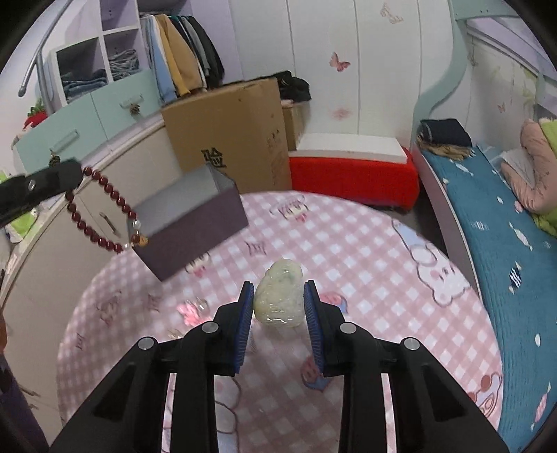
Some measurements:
Of point (323, 191) and point (272, 399), the one nearer the lens is point (272, 399).
From the viewpoint of this photo, point (186, 280) is nine inches away.
Point (316, 131) is at a depth of fifty-two inches.
The actual distance between point (186, 280) and point (272, 399) is close to six inches.
In this image, the depth of point (377, 184) is roughly forty-four inches.
The depth at point (335, 244) is ten inches.
